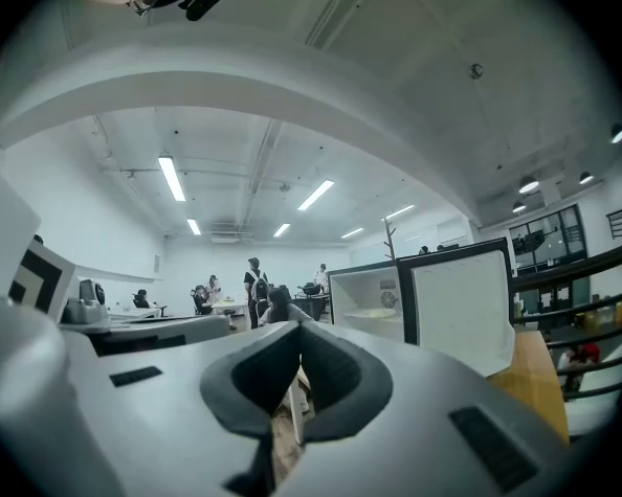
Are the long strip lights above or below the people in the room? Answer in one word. Above
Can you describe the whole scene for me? A wide fisheye view shows a large white room, like an open office or workshop, with several people sitting and standing in the background. Pale surfaces and a dark-padded gripper fill the foreground, with a dark-framed white panel to the right. Bright strip lights hang from the ceiling, and dark curved rails run along the right side.
Which object has the greater depth, the spot at [223, 129] or the point located at [369, 294]? The spot at [223, 129].
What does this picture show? It shows a bright, white-walled indoor workspace with people in the background, seen through a fisheye lens past a gripper's dark jaws.
